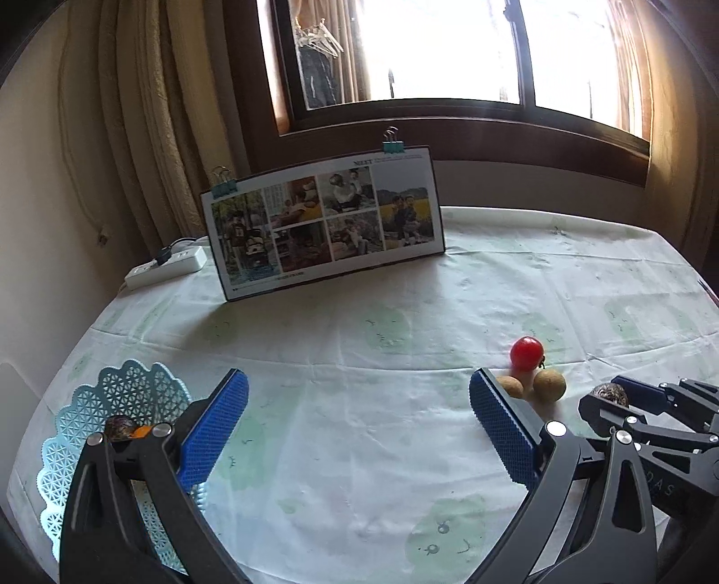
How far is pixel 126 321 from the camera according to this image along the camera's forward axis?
324 mm

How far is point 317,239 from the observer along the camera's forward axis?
0.326 metres

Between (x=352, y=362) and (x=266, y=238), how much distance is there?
0.184 meters

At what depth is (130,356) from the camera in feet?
0.858

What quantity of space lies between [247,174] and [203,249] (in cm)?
36.2

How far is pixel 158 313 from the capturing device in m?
0.330

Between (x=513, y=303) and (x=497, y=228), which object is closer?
(x=513, y=303)

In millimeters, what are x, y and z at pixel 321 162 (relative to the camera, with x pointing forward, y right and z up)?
(299, -43, 156)

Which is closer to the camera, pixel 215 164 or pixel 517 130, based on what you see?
pixel 517 130

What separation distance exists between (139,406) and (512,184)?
0.844 meters

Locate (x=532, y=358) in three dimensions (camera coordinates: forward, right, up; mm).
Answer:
(183, 139, -50)

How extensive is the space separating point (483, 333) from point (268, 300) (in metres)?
0.242

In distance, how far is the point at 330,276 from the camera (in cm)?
34.2

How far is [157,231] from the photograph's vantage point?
0.675 m

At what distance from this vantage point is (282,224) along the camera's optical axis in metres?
0.314

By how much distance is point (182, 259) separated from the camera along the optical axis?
40.9 centimetres

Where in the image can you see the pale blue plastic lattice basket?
[114, 395]

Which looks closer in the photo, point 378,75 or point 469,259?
point 469,259
